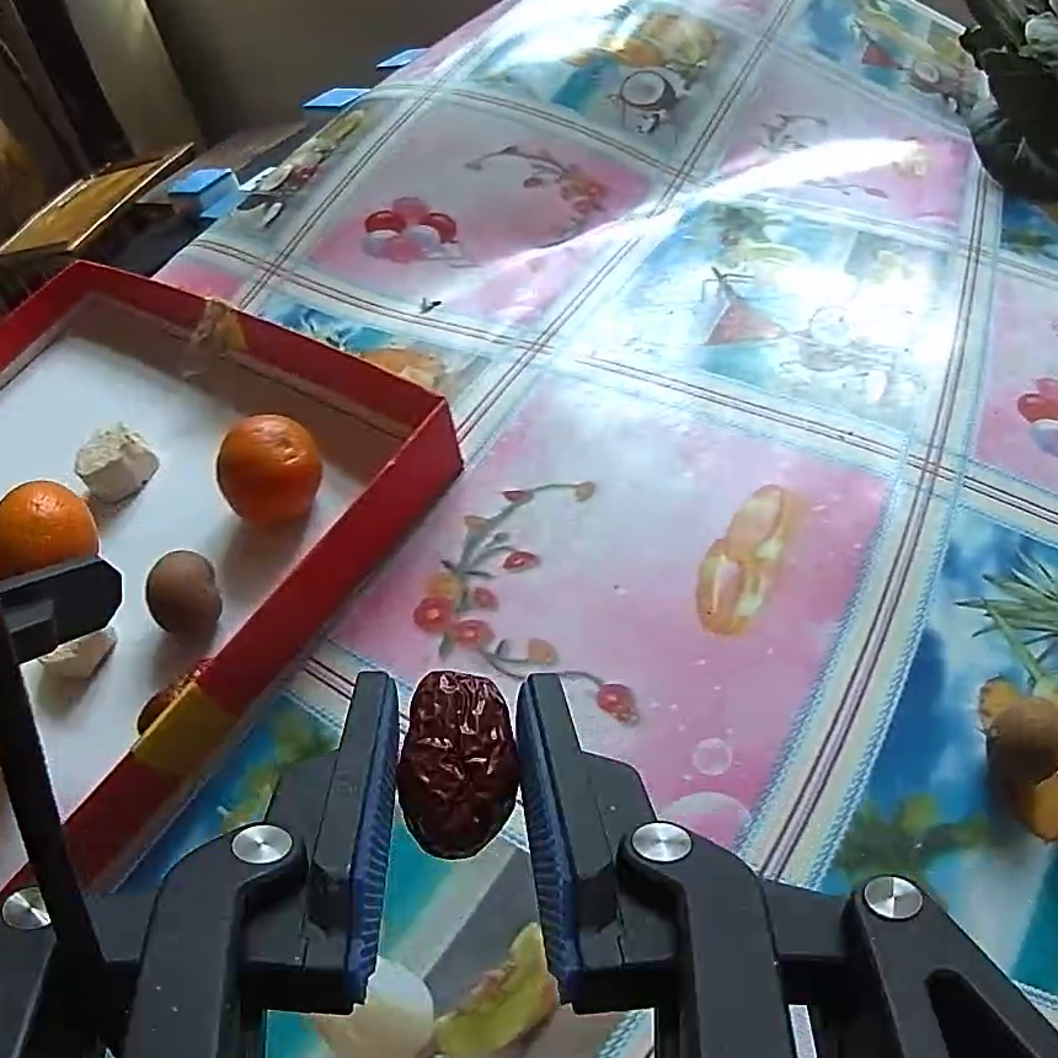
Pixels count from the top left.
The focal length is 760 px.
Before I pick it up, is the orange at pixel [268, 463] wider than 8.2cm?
nope

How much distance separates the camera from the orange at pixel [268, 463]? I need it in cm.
~22.7cm

